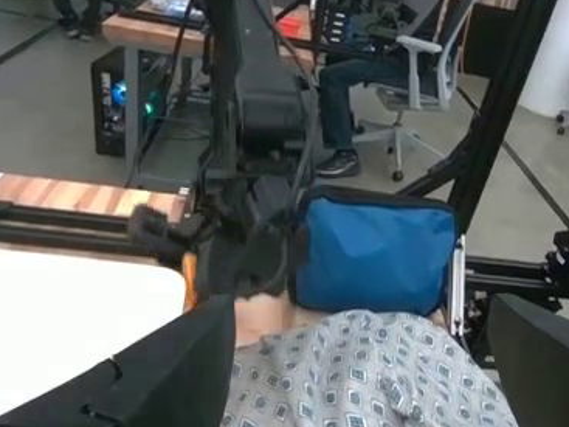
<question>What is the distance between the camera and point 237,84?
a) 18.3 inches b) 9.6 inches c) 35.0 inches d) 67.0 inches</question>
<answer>a</answer>
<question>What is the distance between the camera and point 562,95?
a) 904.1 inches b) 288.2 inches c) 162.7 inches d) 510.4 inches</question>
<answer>c</answer>
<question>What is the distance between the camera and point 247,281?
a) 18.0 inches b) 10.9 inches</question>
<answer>a</answer>
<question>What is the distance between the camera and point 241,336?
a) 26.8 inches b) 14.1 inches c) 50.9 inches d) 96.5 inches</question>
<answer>a</answer>
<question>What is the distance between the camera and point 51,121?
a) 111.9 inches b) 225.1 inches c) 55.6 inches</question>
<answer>a</answer>
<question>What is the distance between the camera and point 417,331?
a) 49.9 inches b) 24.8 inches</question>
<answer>b</answer>
